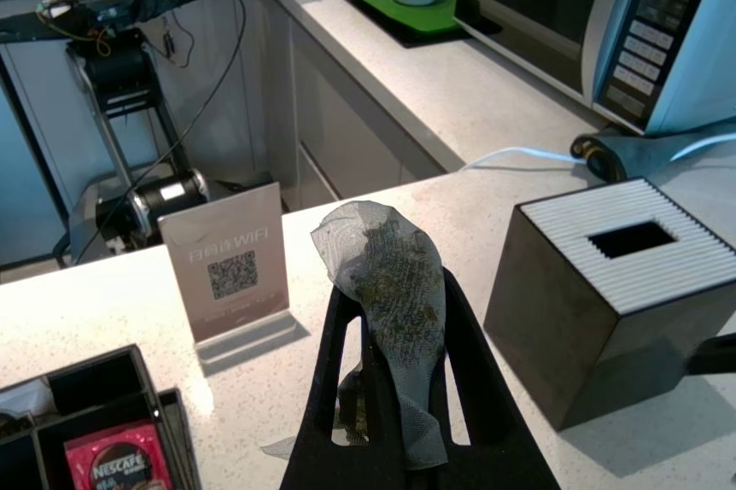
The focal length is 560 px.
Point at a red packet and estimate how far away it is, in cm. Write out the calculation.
Location: (117, 463)
Edges: (74, 484), (164, 458)
Span in the image = √((164 - 74)² + (484 - 458)²) = 94 px
Physical span ≈ 6.5 cm
Distance from the camera = focal length × physical span / span in the image = 560 × 6.5 / 94 = 38.7 cm
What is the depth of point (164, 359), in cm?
53.4
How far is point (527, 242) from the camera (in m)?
0.449
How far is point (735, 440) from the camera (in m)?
0.477
